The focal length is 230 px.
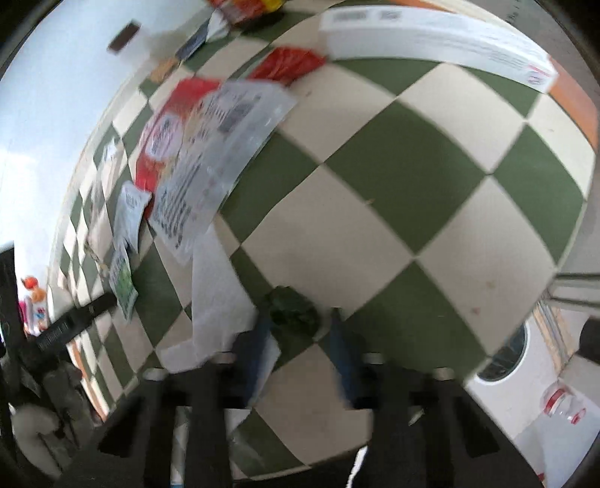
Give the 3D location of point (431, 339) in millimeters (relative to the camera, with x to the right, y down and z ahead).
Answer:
(70, 45, 101)

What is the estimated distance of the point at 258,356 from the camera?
8.5 cm

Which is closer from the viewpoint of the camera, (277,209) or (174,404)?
(174,404)

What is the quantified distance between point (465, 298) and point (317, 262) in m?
0.09

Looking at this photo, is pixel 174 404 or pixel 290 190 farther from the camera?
pixel 290 190

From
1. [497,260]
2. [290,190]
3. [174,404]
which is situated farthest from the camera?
[290,190]

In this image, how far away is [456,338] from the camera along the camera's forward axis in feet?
0.32

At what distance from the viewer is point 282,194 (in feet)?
0.45

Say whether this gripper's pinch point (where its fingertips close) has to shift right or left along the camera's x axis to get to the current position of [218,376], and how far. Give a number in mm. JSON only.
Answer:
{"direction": "left", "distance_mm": 29}

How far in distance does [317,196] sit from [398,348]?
0.315ft

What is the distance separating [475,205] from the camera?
98 millimetres

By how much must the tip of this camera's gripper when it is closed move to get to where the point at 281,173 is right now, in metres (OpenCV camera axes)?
(-0.012, -0.086, 0.011)

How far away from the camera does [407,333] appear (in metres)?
0.11

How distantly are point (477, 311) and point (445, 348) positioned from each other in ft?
0.09

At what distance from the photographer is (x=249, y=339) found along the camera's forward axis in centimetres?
9.2

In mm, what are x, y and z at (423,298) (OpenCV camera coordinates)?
(64, 23, 105)

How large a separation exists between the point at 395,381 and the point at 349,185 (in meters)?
0.10

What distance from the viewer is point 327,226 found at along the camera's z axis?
4.99 inches

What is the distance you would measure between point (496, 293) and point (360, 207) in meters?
0.09

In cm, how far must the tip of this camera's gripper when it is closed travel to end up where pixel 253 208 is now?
7.4

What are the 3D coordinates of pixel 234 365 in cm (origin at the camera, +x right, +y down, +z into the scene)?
(-2.4, 4.1, 7.6)

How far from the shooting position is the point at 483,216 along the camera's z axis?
9.6 centimetres

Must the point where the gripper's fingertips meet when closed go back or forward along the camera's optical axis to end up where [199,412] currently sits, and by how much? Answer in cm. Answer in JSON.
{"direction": "back", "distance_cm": 7.8}

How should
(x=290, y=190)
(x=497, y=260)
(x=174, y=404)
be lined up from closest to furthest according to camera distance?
(x=174, y=404) → (x=497, y=260) → (x=290, y=190)

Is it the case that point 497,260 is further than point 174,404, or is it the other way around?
point 497,260

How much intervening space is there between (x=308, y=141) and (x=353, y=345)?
121 millimetres

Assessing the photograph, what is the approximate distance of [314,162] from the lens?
133 millimetres
